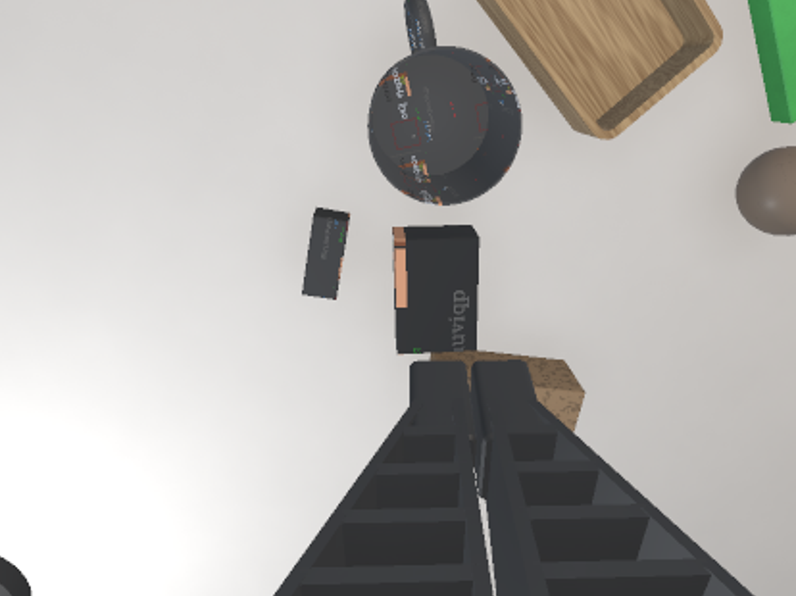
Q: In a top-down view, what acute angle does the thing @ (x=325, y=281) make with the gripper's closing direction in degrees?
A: 79 degrees
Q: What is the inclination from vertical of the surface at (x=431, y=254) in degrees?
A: 90 degrees
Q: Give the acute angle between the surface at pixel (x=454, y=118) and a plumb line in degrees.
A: 90 degrees
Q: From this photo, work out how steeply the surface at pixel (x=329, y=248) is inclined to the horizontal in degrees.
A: 0 degrees
